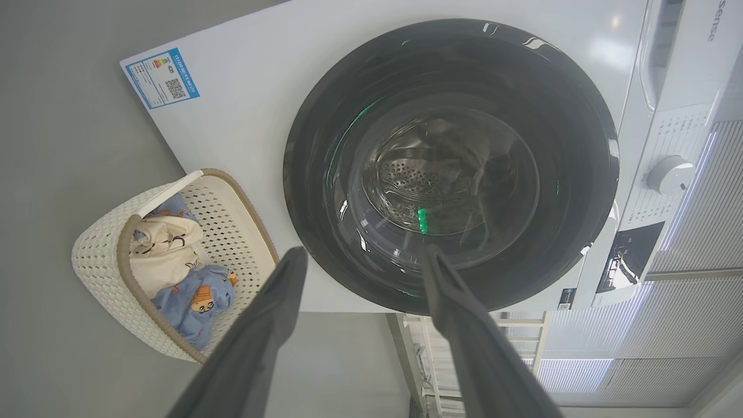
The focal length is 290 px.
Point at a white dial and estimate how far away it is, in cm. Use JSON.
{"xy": [670, 175], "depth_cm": 37.9}
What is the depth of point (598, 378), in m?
1.947
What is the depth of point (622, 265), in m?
0.486
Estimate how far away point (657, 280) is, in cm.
145.9
